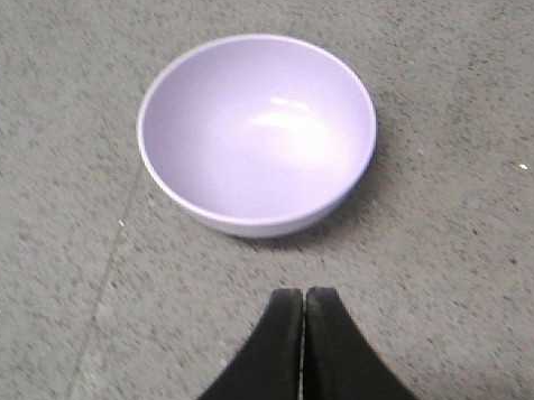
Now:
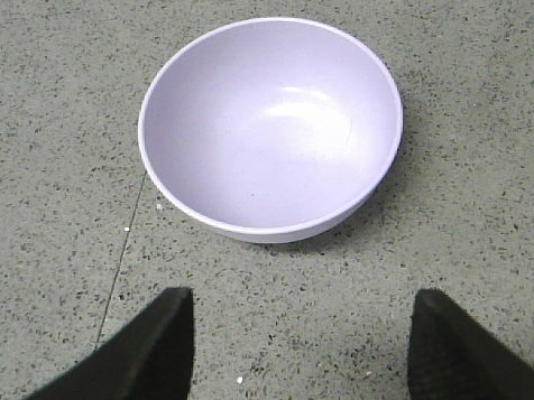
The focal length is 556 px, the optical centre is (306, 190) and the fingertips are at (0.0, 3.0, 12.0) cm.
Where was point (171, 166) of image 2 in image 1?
[166, 163]
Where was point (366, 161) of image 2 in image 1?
[341, 168]
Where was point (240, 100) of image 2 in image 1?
[230, 108]
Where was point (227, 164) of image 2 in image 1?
[216, 165]
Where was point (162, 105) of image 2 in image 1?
[159, 108]
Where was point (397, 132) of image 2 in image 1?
[370, 144]
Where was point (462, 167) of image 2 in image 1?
[429, 178]
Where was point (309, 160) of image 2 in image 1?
[290, 165]
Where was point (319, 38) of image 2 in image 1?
[304, 57]
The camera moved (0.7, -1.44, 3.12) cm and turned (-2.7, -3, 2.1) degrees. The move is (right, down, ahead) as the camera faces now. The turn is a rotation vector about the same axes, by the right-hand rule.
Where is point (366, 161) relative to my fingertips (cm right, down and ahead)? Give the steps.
Match in image 1: (341, 168)
Lens distortion: small
Corrected for the turn = (341, 168) rotated by (2.7, 3, -2.1) degrees = (369, 140)
Parallax in y = 140 − 161 = -21 px
Pixels from centre = 140 − 190 = -50 px
Depth = (focal length × move down − pixels from centre × move ahead) ÷ parallax = (556 × (-1.44) − (-50) × 3.12) ÷ (-21) = (-800.64 − (-156)) ÷ (-21) = -644.64 ÷ (-21) = 30.7 cm
Right of the camera = (x − centre x) × depth ÷ focal length = (366 − 306) × 30.7 ÷ 556 = 3.3 cm
Down from the camera = (y − centre y) × depth ÷ focal length = (161 − 190) × 30.7 ÷ 556 = -1.6 cm
Offset = (right, down, depth) − fingertips = (3.3, -1.6, 30.7) − (0.0, 3.0, 12.0) = (3.3, -4.6, 18.7) cm
Between the fingers? no
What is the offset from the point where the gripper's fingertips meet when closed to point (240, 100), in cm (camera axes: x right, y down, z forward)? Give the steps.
Match in image 1: (230, 108)
Lens distortion: small
Corrected for the turn = (230, 108) rotated by (2.7, 3, -2.1) degrees = (256, 84)
Parallax in x = 256 − 240 = 16 px
Pixels from centre = 256 − 306 = -50 px
Depth = (focal length × move right − pixels from centre × move ahead) ÷ parallax = (556 × 0.7 − (-50) × 3.12) ÷ 16 = (389.2 − (-156)) ÷ 16 = 545.2 ÷ 16 = 34.1 cm
Right of the camera = (x − centre x) × depth ÷ focal length = (240 − 306) × 34.1 ÷ 556 = -4.0 cm
Down from the camera = (y − centre y) × depth ÷ focal length = (100 − 190) × 34.1 ÷ 556 = -5.5 cm
Offset = (right, down, depth) − fingertips = (-4.0, -5.5, 34.1) − (0.0, 3.0, 12.0) = (-4.0, -8.5, 22.1) cm
Between the fingers? no
